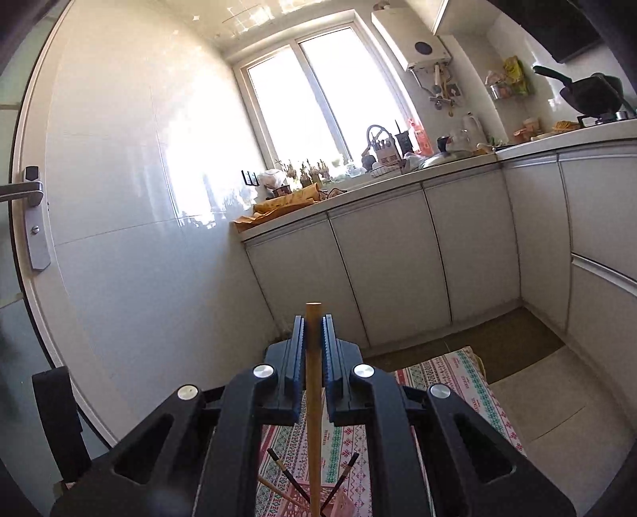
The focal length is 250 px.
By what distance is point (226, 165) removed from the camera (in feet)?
3.631

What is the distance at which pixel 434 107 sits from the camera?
1.188 m

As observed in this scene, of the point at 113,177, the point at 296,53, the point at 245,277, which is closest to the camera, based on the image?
the point at 113,177

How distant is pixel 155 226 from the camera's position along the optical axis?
0.602m

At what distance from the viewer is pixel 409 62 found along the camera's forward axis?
102.7 cm

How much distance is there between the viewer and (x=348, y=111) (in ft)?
4.686

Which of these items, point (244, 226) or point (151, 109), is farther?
point (244, 226)

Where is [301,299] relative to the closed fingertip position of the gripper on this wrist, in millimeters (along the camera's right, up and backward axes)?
(-57, -121, -948)

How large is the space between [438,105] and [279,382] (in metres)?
1.709

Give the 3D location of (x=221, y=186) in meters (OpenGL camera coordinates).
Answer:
(-0.415, 0.346, -1.016)

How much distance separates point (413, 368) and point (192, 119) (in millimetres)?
1258

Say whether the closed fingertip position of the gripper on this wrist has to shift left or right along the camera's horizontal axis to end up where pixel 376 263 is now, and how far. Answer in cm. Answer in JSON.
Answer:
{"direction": "right", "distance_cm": 25.1}

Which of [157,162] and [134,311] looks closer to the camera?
[134,311]

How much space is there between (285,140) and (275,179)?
0.337 metres

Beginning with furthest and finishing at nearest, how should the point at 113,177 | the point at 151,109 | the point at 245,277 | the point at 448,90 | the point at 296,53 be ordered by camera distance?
the point at 296,53, the point at 448,90, the point at 245,277, the point at 151,109, the point at 113,177

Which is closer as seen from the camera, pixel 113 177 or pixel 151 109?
pixel 113 177

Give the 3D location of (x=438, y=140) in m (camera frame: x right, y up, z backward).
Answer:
(0.575, 0.569, -0.929)

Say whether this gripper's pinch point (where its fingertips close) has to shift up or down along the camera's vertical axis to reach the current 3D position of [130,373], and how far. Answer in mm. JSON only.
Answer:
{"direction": "down", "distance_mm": 208}

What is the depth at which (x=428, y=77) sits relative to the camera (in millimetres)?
1097

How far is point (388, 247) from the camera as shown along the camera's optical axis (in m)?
0.947

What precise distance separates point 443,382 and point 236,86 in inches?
83.92

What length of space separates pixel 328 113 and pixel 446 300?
1377 mm

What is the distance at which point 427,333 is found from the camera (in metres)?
1.014

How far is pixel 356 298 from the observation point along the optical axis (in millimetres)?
1025

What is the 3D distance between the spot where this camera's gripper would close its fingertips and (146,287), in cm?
58.4

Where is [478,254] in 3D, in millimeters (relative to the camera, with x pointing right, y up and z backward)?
(698, 39, -876)

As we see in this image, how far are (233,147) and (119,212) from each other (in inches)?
35.63
